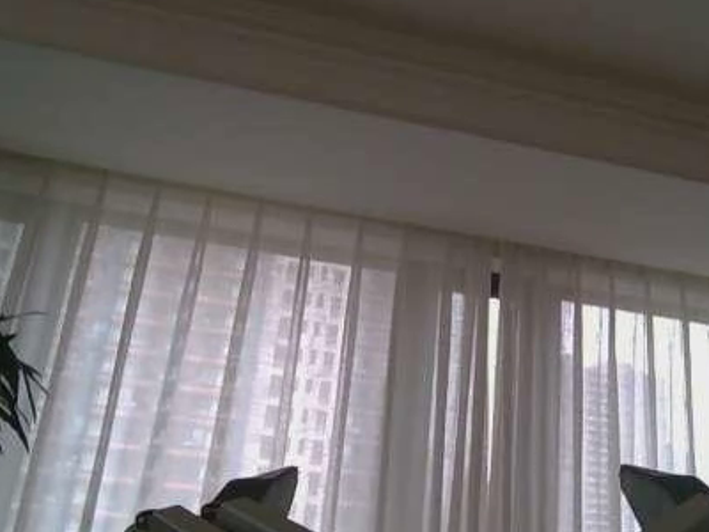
depth of point (250, 437) ... 2.34 m
point (80, 149) z distance from camera ... 2.30 m
point (584, 82) depth ... 1.93 m
real distance point (545, 497) to point (584, 82) ... 1.44 m
